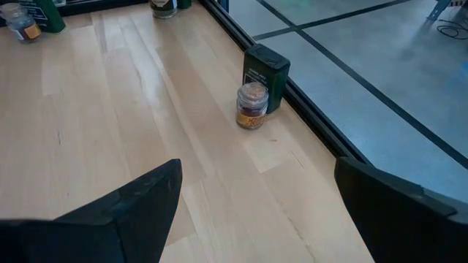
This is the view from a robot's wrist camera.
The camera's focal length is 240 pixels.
delta to the dark block at (266, 69) (gripper frame) - right by 0.03 m, up by 0.02 m, forward by 0.21 m
the small jar at (251, 106) distance to camera - 0.30 m
